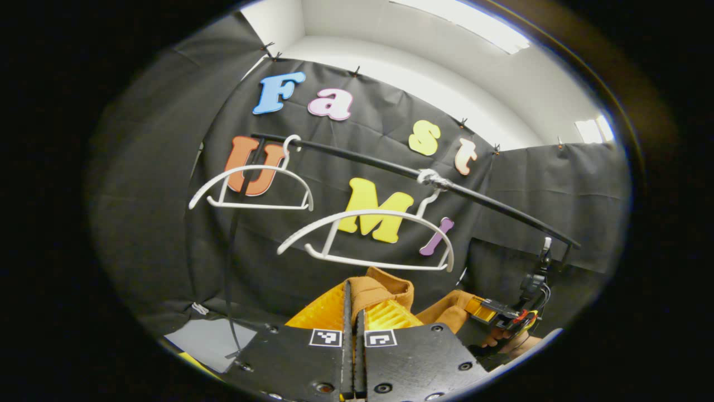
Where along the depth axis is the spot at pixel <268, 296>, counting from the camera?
Maybe 72.6 cm.

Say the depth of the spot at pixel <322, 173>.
Somewhere near 79.1 cm.

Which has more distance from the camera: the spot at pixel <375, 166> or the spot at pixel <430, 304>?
Looks like the spot at pixel <430, 304>.

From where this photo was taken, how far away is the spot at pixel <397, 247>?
It's 85.4 cm away.

